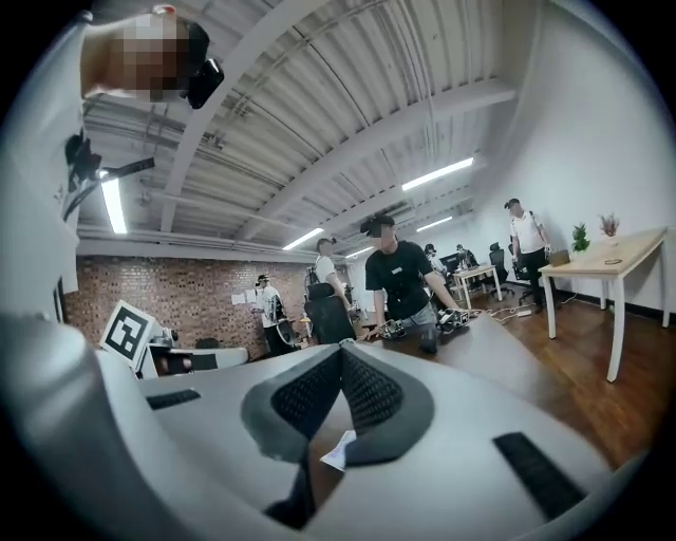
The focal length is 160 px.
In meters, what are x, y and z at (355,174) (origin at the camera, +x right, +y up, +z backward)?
(0.272, 1.648, -2.611)

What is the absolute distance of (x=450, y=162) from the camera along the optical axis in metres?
2.525

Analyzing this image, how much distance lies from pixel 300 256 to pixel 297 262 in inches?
9.41

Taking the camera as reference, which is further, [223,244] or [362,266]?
[362,266]

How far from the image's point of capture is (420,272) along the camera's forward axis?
3.384 ft

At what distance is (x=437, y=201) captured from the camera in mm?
4070

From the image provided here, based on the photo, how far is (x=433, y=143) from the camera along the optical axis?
1.954 m

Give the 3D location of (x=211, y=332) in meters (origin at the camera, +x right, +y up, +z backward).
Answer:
(-2.570, -1.311, -2.548)

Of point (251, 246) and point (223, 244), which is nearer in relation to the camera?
point (223, 244)

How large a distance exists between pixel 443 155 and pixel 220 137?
3.521 metres

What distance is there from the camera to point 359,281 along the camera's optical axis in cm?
505.8

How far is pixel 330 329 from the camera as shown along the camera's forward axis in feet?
4.771

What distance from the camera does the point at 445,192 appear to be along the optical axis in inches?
149.07

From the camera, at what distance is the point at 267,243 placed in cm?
434.1

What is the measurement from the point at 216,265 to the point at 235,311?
43.33 inches

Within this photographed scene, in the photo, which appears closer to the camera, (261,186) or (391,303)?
(391,303)

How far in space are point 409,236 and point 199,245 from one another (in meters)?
5.887
